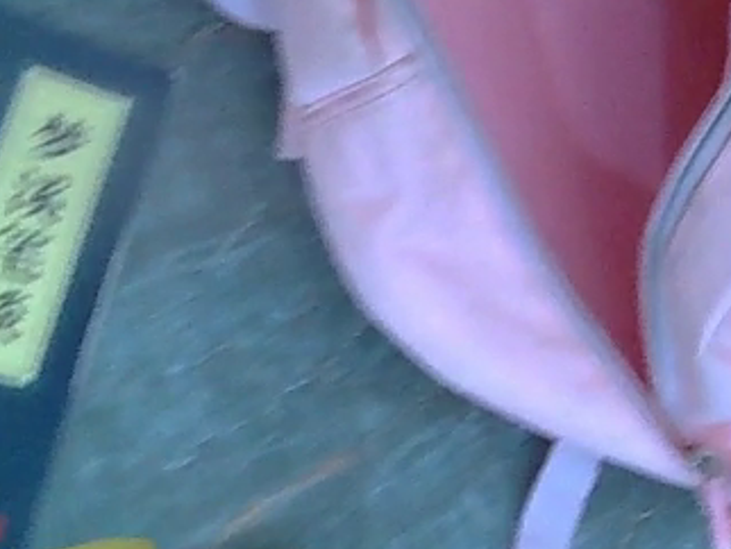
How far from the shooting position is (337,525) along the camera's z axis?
33.4cm

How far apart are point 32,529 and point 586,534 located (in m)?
0.23

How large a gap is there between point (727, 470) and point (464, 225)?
165mm

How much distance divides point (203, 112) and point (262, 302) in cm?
7.0

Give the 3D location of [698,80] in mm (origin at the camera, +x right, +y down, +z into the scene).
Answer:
(127, -74, 326)

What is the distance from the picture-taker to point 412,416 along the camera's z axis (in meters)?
0.35

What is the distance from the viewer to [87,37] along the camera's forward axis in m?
0.30

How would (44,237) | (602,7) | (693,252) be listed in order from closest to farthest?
(693,252) → (44,237) → (602,7)

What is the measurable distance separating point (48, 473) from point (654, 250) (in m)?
0.19

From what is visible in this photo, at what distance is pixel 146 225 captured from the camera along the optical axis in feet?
1.01

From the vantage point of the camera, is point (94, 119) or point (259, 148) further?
point (259, 148)

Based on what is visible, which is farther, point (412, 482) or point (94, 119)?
point (412, 482)

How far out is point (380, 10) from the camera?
259mm

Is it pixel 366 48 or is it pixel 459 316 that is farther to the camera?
pixel 459 316

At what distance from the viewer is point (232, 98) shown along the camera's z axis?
0.33 m

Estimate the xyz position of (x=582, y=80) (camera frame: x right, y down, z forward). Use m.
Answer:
(0.079, -0.071, 0.317)

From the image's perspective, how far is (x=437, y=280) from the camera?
0.30 metres

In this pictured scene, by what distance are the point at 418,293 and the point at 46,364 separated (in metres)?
0.11

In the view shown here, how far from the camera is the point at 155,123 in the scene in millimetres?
299

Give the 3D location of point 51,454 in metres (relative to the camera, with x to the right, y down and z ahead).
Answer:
(-0.090, 0.052, 0.275)

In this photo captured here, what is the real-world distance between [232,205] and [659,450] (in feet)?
0.59

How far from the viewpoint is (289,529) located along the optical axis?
1.068ft

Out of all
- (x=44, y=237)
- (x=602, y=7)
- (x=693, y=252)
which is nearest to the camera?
(x=693, y=252)
